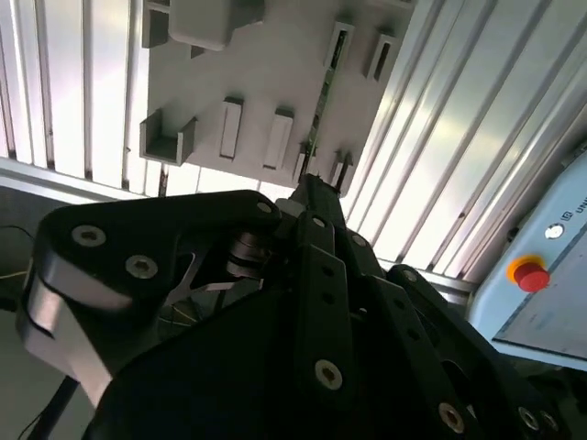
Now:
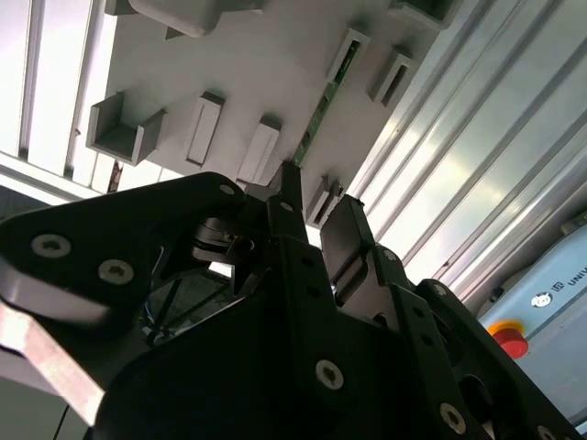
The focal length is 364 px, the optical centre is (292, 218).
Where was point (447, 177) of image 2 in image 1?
[446, 134]
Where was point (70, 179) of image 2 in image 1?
[127, 190]
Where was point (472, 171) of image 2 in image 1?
[467, 127]
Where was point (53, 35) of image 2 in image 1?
[102, 73]
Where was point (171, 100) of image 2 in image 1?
[200, 109]
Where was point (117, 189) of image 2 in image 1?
[166, 193]
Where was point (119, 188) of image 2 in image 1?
[167, 192]
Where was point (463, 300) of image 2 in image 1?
[485, 247]
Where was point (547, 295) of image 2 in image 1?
[558, 226]
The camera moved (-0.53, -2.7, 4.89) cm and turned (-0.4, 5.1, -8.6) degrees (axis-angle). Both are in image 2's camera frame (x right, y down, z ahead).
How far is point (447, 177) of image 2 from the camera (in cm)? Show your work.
In image 1: (446, 134)
Lens distortion: small
Corrected for the turn = (446, 134) rotated by (0.4, -5.1, 8.6) degrees = (420, 155)
Shift in x = 420 − 447 = -27 px
Pixels from centre = 420 − 292 = 128 px
Depth = (focal length × move right − pixels from centre × move ahead) / shift = (364 × (-0.53) − 128 × 4.89) / (-27) = (-192.92 − 625.92) / (-27) = -818.84 / (-27) = 30.3 cm
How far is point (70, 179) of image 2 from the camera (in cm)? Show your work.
In image 1: (127, 190)
Lens distortion: small
Corrected for the turn = (127, 190) rotated by (0.4, -5.1, 8.6) degrees = (93, 158)
Shift in x = 93 − 70 = 23 px
Pixels from centre = 93 − 292 = -199 px
Depth = (focal length × move right − pixels from centre × move ahead) / shift = (364 × (-0.53) − (-199) × 4.89) / 23 = (-192.92 − (-973.11)) / 23 = 780.19 / 23 = 33.9 cm
